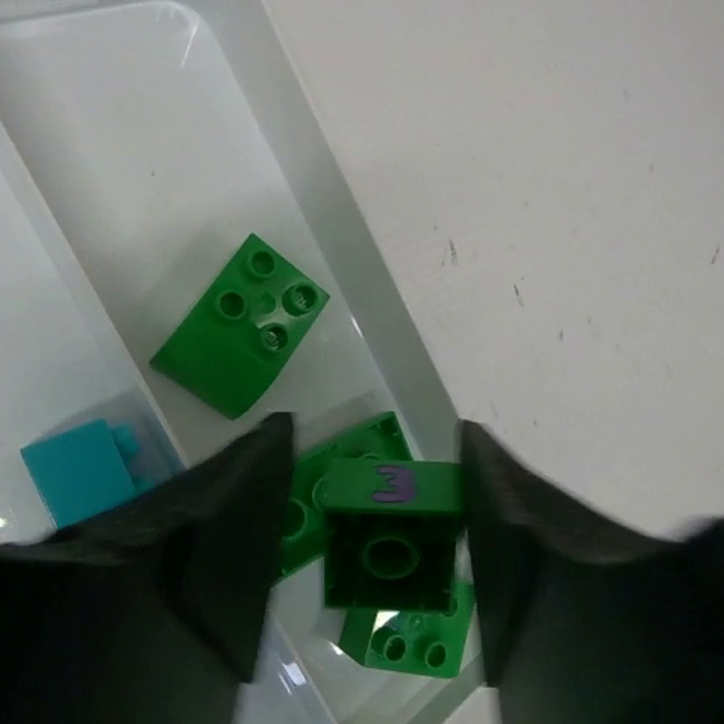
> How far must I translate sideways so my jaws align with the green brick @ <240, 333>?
left by 1.6 inches
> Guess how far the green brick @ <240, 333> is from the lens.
about 6.9 inches
